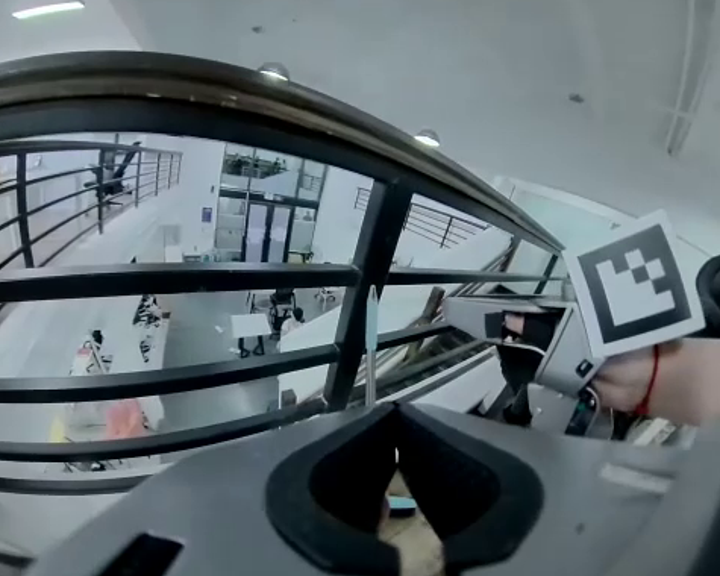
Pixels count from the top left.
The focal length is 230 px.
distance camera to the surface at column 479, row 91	2.528 m.
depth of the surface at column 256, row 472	0.053 m.
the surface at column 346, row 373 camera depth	0.500 m.
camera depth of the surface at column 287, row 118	0.211 m.
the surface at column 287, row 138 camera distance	0.227 m.
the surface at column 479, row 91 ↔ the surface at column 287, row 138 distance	4.041 m.
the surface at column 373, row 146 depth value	0.272 m.
